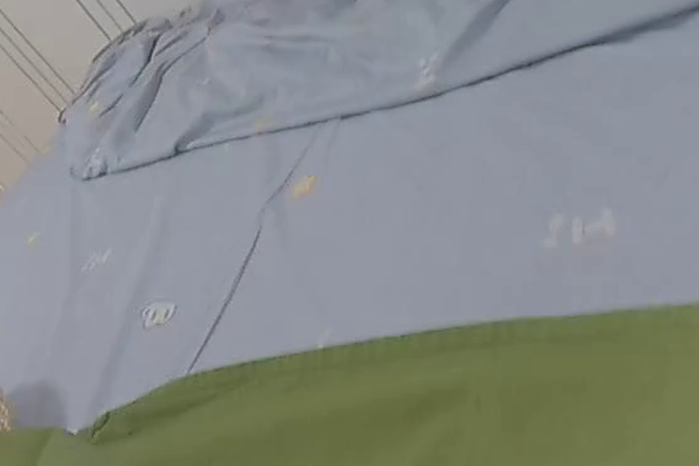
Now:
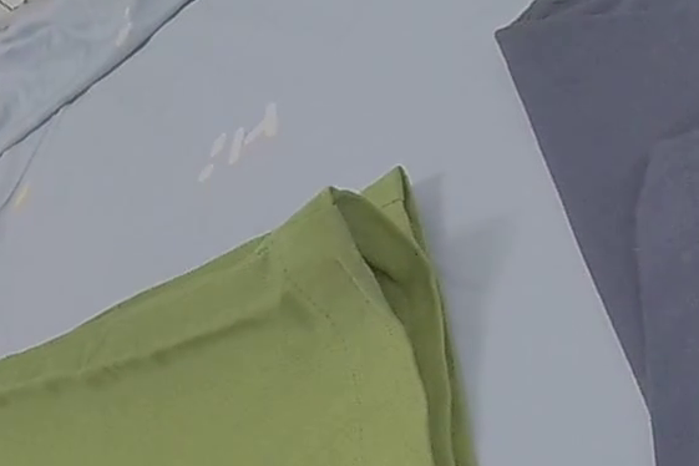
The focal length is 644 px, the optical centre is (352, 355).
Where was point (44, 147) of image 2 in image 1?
[319, 150]
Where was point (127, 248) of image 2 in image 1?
[470, 275]
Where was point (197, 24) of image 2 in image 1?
[503, 103]
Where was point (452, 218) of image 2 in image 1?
out of view
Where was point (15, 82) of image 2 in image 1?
[277, 79]
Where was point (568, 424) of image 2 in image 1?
out of view
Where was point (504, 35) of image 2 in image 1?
out of view
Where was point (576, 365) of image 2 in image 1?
out of view
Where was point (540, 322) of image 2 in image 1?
out of view
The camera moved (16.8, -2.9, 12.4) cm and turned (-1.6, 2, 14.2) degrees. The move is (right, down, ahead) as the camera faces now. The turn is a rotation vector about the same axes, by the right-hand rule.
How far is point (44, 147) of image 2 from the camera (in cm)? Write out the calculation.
In image 1: (319, 150)
Lens distortion: too large to triangulate
Depth by eye ~ 53.8 cm
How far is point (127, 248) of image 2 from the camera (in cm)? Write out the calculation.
In image 1: (470, 275)
Lens distortion: too large to triangulate
Depth by eye ~ 32.6 cm
